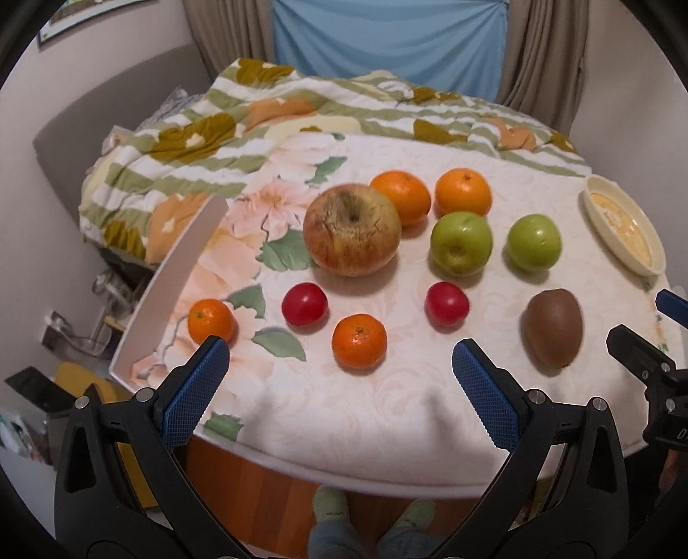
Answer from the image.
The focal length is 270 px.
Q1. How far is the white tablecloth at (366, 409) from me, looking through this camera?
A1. Along the camera's viewing axis, the white tablecloth at (366, 409) is 152 mm out.

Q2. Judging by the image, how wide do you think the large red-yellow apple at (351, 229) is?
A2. The real width of the large red-yellow apple at (351, 229) is roughly 69 mm.

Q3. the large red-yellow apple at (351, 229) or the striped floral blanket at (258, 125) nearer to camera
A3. Looking at the large red-yellow apple at (351, 229) and the striped floral blanket at (258, 125), what sits nearer the lens is the large red-yellow apple.

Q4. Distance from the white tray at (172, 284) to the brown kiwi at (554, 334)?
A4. The estimated distance from the white tray at (172, 284) to the brown kiwi at (554, 334) is 304 mm.

